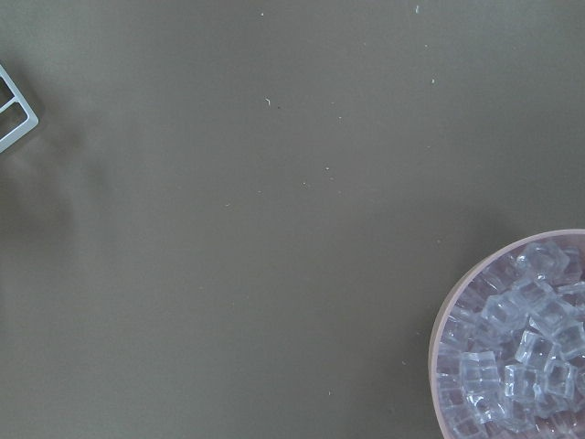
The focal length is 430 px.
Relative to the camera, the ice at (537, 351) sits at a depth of 31.0 centimetres.
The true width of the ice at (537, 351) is 2.5 centimetres.
